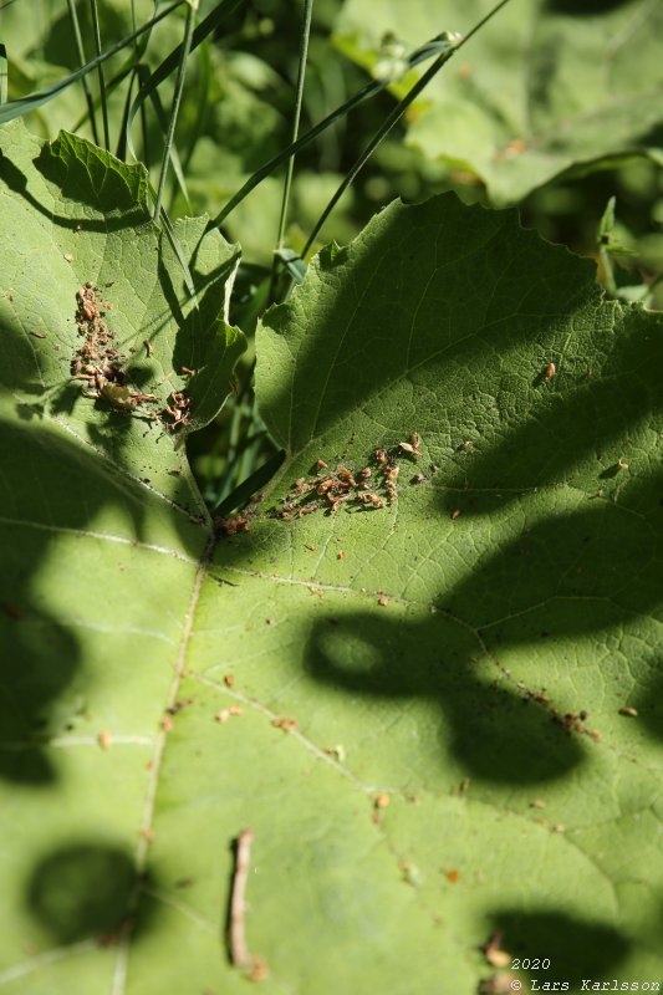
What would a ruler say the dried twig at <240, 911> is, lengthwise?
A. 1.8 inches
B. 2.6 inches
A

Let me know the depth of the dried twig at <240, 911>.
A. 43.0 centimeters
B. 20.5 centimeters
A

